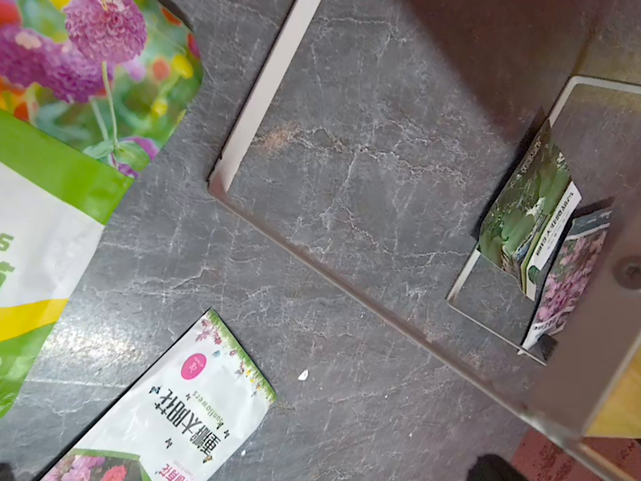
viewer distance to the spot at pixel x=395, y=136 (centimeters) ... 29.8
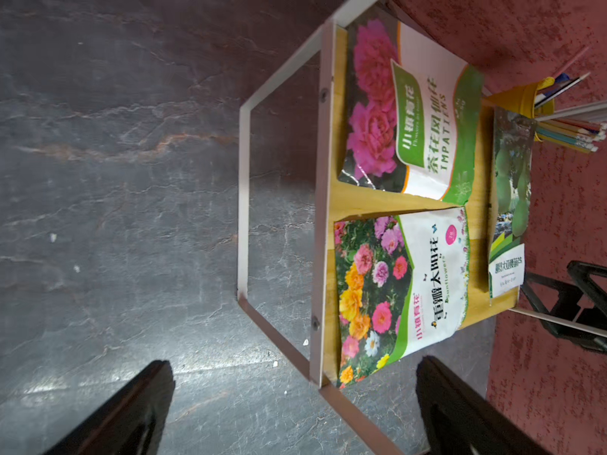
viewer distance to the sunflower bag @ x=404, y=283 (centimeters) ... 18.7
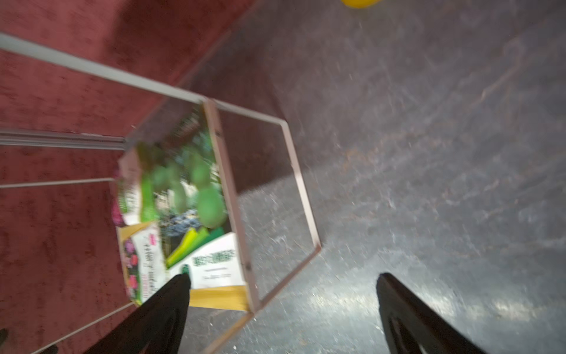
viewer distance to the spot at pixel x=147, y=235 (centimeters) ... 28.6
